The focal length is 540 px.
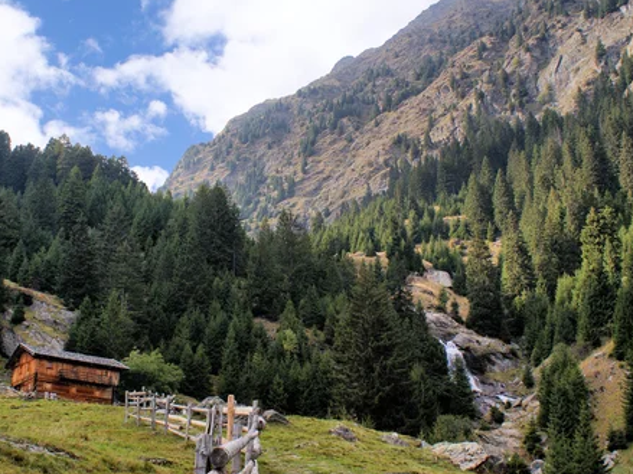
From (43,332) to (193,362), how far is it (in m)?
19.3

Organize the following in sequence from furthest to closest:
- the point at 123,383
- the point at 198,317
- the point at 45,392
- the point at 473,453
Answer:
the point at 198,317, the point at 123,383, the point at 45,392, the point at 473,453

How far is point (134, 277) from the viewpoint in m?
74.4

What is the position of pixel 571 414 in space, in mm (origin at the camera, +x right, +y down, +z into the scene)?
(24923, 17479, 54110)

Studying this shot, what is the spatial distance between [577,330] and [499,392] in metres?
15.2

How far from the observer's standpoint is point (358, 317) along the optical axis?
199 feet

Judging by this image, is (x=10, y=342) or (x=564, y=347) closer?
(x=10, y=342)

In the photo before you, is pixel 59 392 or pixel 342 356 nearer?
pixel 59 392

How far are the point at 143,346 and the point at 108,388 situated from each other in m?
21.5

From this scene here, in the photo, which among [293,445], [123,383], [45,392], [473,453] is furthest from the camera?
[123,383]

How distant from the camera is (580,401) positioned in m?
56.3

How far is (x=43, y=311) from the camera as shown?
66.5 meters

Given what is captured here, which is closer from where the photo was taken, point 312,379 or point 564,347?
point 312,379

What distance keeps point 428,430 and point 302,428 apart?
22929 mm

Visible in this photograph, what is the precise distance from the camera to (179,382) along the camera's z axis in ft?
179

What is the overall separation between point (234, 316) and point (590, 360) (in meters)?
46.6

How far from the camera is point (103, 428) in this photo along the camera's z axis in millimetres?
24660

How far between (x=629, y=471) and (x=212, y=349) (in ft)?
147

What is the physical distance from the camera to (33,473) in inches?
508

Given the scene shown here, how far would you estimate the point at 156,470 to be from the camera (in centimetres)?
1617

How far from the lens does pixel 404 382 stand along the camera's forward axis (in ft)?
182

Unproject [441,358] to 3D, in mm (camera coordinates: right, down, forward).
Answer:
(16842, 16471, 73504)

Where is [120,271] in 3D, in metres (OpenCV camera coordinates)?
(-28.06, 4.99, 74.61)
